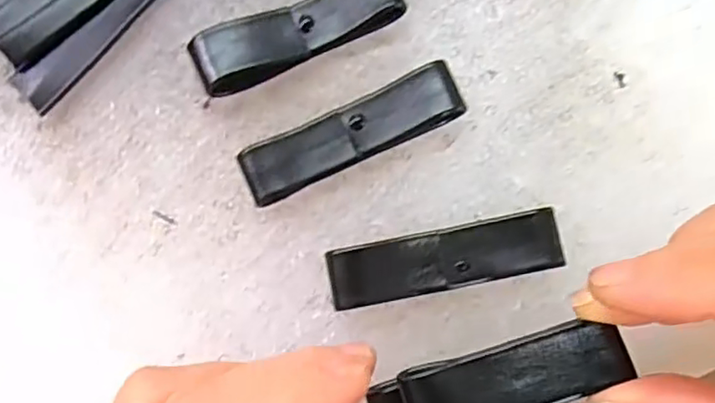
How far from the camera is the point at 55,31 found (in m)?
0.185

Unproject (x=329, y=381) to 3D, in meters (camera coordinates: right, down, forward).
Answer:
(-0.006, 0.036, 0.124)

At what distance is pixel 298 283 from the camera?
17.5cm

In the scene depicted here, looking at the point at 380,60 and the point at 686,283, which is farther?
the point at 380,60

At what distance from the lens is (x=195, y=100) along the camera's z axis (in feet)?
0.604

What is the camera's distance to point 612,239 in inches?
6.76

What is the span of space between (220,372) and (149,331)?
0.144 feet

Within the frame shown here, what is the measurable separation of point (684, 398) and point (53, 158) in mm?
177

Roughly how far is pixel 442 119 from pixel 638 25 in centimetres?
6.4

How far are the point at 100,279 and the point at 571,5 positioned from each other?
15.9cm

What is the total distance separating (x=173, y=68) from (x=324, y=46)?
0.046 m

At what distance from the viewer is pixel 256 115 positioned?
0.183 meters

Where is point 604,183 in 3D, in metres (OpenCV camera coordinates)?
(0.070, -0.005, 0.175)

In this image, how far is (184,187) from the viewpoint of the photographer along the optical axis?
0.591 feet

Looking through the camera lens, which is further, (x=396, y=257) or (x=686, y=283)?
(x=396, y=257)

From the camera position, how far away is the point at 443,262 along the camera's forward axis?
6.63 inches

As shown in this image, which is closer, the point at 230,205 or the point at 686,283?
the point at 686,283

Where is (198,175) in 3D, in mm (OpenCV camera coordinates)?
(-46, -8, 181)

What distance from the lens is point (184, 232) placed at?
179 millimetres

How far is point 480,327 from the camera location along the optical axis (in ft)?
0.564

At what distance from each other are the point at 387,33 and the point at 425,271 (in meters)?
0.071
